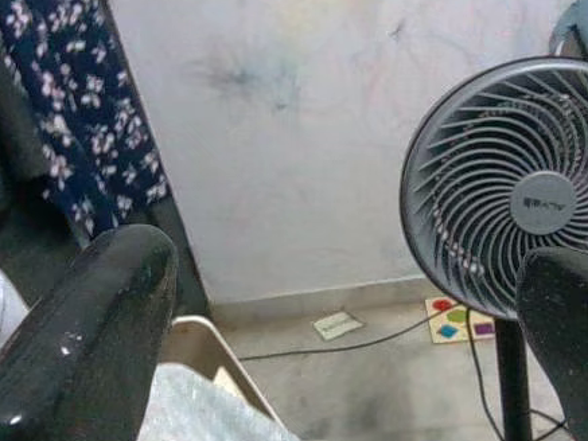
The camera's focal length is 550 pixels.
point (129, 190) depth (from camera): 44 inches
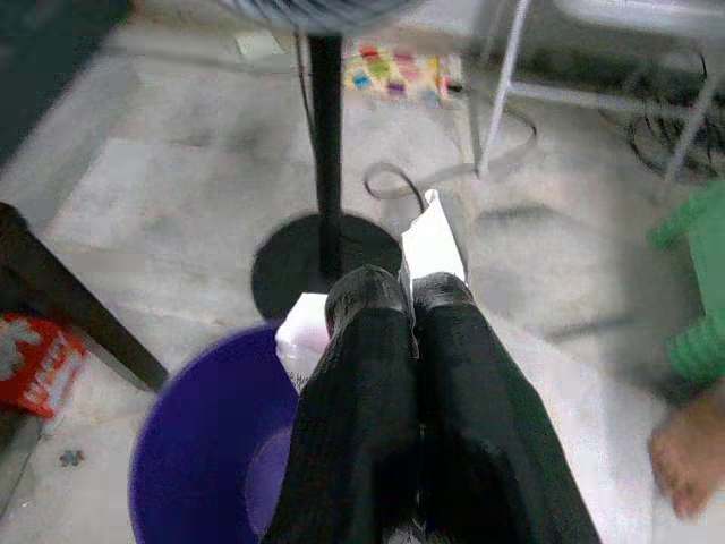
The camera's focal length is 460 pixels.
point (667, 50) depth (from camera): 42 inches
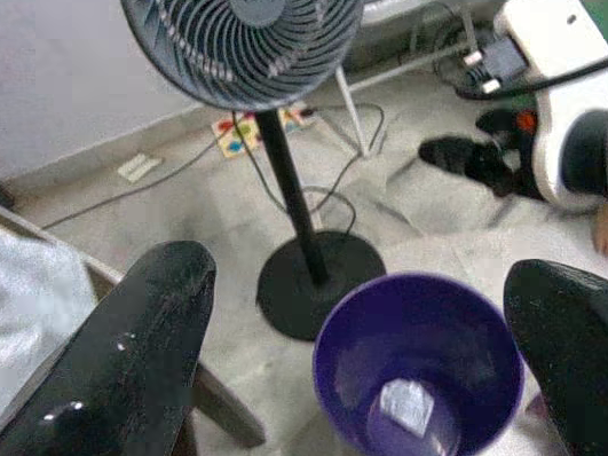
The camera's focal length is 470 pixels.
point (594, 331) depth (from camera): 3 inches
